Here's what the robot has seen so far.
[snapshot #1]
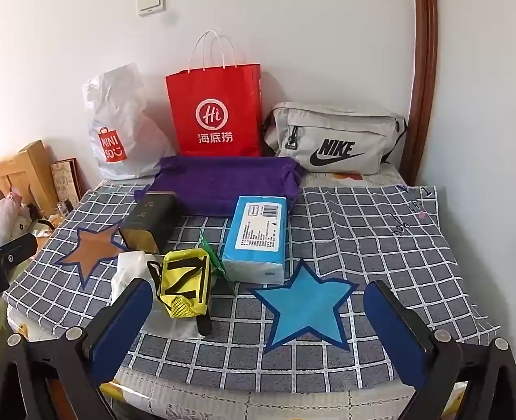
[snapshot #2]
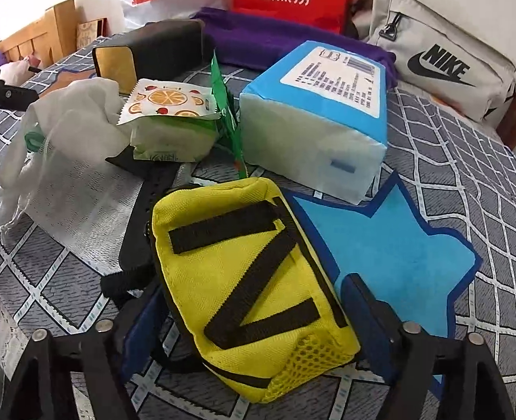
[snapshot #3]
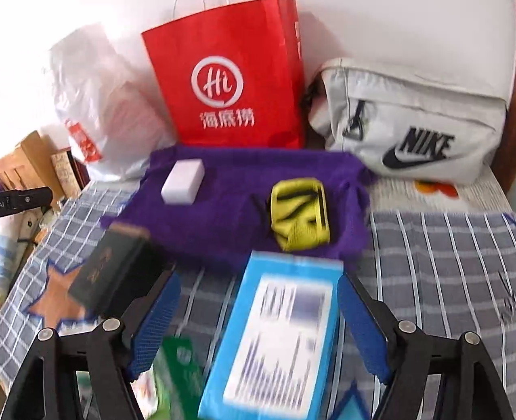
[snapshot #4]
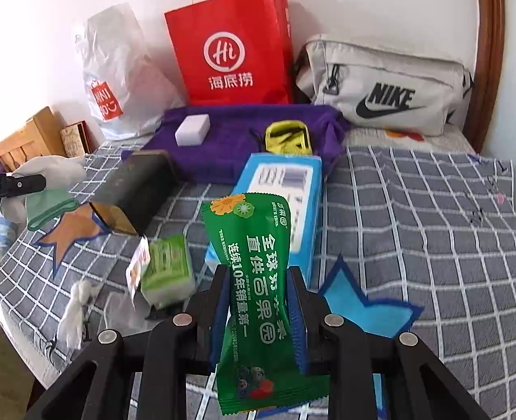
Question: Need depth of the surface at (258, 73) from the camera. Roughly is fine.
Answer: around 43 centimetres

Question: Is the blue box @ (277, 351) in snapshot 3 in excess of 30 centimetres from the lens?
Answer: no

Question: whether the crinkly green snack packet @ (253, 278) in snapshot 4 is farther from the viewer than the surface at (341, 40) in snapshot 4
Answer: no

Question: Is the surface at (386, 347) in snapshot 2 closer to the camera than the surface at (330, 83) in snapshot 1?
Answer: yes

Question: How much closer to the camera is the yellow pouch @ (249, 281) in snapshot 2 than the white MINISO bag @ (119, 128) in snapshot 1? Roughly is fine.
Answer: 45 centimetres

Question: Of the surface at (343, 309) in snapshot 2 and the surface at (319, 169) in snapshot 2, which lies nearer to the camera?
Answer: the surface at (343, 309) in snapshot 2

